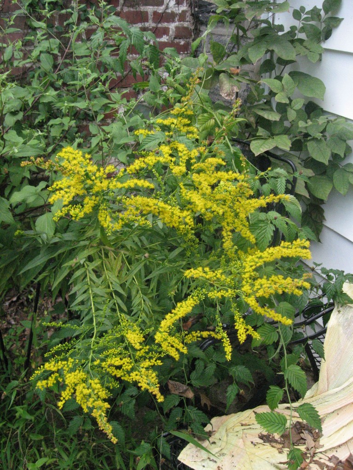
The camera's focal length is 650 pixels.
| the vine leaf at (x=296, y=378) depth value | 6 ft |
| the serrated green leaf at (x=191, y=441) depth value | 7 ft |
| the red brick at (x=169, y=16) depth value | 10 ft |
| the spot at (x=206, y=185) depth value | 7 ft |
